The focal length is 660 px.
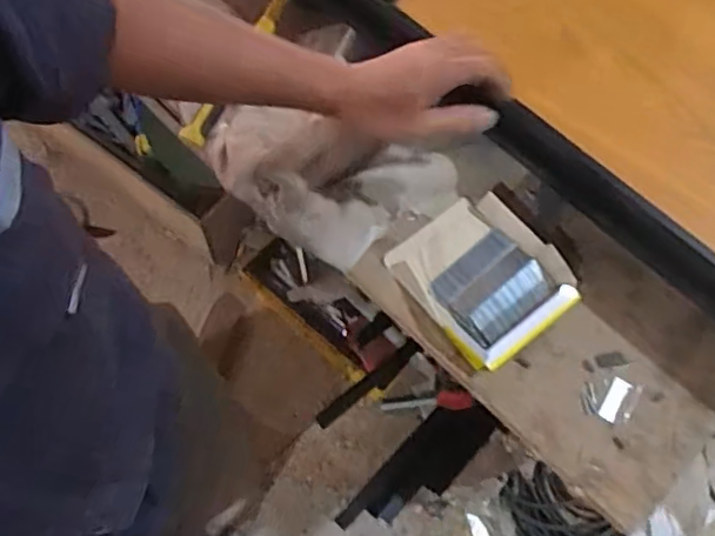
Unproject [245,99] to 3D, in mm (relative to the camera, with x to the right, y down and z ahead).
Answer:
(-93, -140, 549)

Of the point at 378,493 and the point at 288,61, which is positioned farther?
the point at 378,493

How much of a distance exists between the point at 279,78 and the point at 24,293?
313 millimetres

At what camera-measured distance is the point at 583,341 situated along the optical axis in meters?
0.68

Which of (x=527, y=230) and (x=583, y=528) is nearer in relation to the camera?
(x=527, y=230)

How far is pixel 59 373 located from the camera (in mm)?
330

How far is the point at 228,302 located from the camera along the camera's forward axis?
1611 millimetres

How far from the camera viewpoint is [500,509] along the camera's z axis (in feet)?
4.57

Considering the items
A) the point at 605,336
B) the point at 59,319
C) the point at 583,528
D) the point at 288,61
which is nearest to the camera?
the point at 59,319

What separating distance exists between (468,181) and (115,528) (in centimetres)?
48.5

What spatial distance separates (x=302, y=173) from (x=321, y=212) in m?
0.04

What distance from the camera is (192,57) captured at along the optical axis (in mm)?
520

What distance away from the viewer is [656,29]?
0.68m

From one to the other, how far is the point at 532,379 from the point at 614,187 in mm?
202

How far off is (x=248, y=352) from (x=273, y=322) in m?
0.09

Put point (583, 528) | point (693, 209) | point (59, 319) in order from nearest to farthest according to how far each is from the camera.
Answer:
point (59, 319) → point (693, 209) → point (583, 528)

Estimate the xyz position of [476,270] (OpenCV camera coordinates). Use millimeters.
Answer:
(125, 3, 694)

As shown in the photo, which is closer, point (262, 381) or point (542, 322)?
point (542, 322)

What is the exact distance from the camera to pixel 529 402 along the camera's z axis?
0.65 metres

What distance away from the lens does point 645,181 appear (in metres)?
0.61

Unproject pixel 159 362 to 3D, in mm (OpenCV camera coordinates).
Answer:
(-165, 79, 550)

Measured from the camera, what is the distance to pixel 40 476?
36.0cm

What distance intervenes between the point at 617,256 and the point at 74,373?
1.910 feet
